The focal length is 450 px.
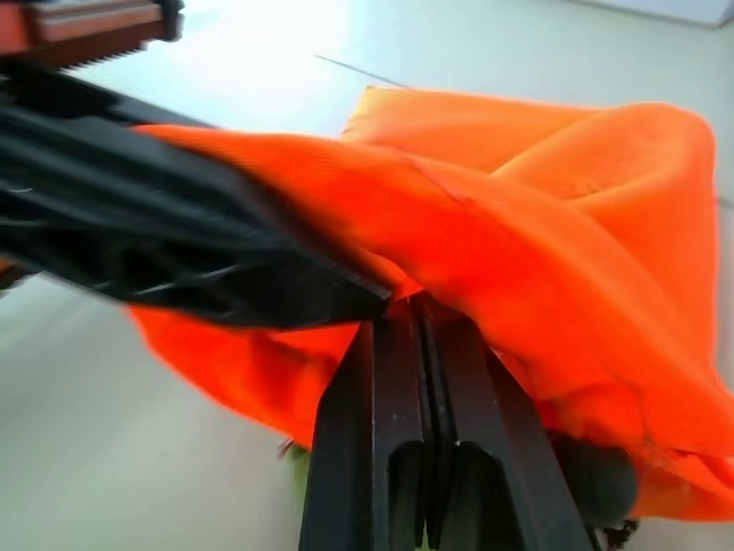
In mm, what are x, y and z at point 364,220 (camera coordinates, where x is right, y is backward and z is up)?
(1, -76, 9)

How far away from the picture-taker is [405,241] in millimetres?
75

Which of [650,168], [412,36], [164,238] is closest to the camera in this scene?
[164,238]

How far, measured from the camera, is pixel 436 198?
0.069 m

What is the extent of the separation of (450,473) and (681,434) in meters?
0.045

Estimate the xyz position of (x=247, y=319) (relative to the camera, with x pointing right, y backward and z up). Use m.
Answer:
(-0.019, -0.075, -0.007)

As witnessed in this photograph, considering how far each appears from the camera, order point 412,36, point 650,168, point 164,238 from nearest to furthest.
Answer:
point 164,238 < point 650,168 < point 412,36

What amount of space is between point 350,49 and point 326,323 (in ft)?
1.040

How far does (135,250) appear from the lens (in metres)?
0.070

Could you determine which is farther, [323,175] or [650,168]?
[650,168]

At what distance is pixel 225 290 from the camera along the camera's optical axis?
0.236 ft

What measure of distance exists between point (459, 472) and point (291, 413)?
5.4 centimetres

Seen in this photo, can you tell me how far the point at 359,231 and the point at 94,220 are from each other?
0.134 ft

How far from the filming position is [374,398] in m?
0.063

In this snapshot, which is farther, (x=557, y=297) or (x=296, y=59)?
(x=296, y=59)

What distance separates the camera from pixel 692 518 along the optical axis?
0.095 meters

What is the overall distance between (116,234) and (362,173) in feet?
0.126

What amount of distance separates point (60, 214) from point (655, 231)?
0.409 ft

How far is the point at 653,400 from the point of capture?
76mm

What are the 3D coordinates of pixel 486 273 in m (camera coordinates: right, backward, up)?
(0.021, -0.075, 0.000)

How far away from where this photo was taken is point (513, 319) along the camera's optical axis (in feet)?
0.254

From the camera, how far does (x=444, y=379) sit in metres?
0.067
